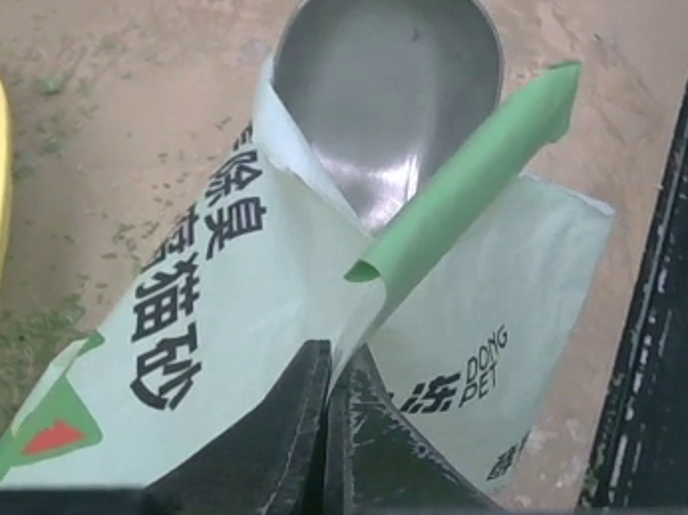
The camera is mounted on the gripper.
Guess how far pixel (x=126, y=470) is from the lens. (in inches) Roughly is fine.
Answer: ~9 in
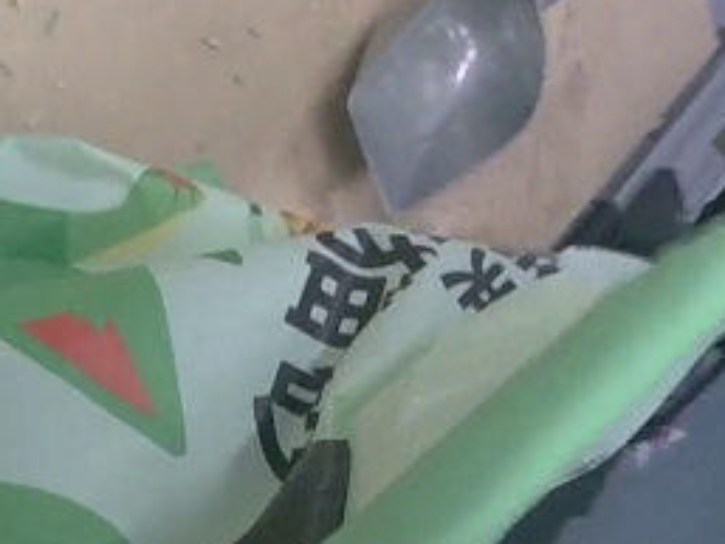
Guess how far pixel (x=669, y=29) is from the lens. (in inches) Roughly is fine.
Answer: ~28 in
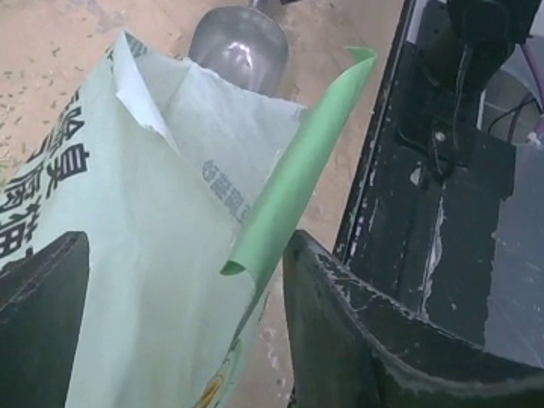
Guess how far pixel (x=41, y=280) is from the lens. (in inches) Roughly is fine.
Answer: ~4 in
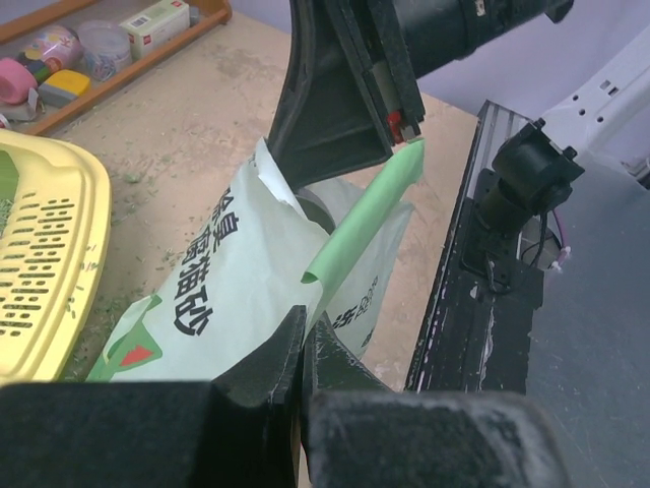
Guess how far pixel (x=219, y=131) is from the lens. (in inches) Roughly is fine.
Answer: ~21 in
